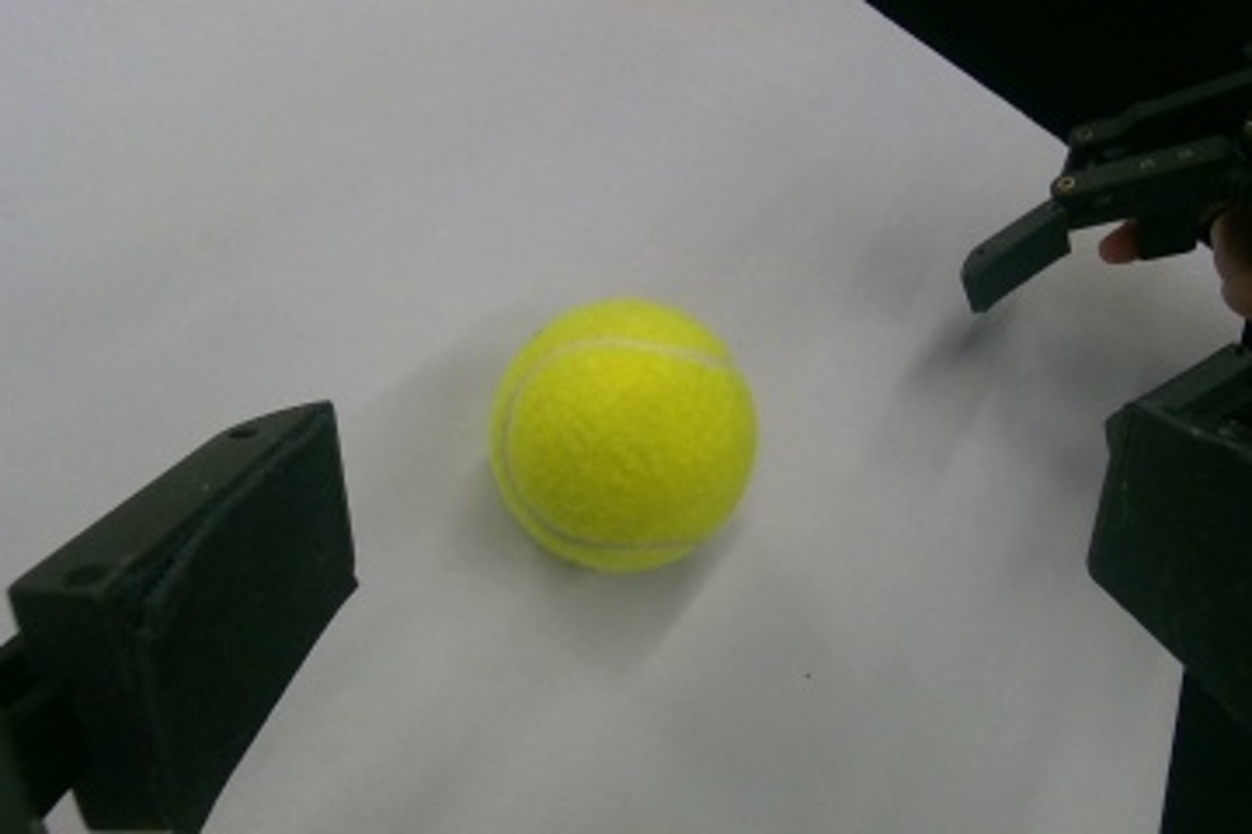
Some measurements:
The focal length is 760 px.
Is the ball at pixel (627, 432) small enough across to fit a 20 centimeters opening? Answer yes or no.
Yes.
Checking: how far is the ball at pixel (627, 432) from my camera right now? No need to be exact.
Approximately 16 centimeters.
